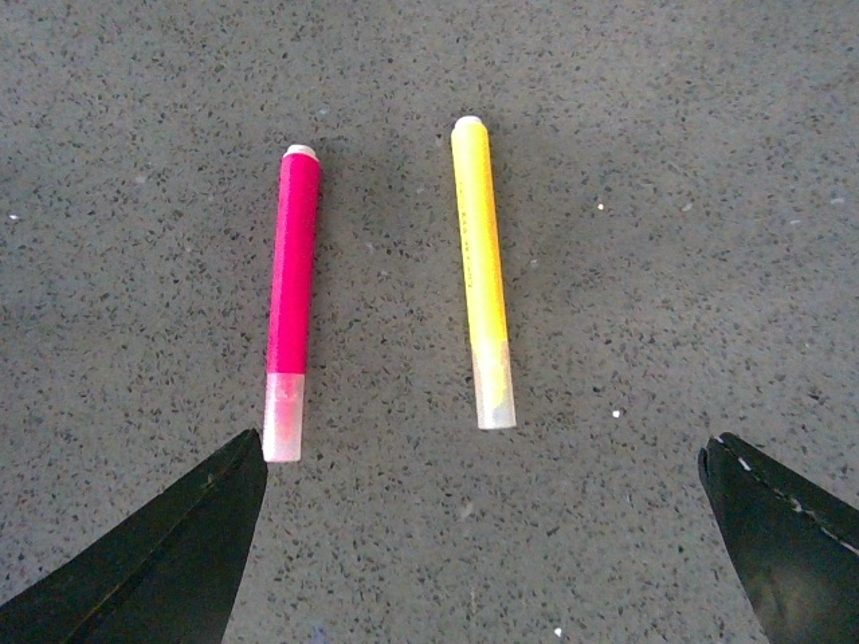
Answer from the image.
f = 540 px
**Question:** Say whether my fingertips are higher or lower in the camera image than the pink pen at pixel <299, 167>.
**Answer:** lower

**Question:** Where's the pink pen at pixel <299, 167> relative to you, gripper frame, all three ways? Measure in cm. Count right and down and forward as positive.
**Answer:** -6.2, -1.7, 14.7

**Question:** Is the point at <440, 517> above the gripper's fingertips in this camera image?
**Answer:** no

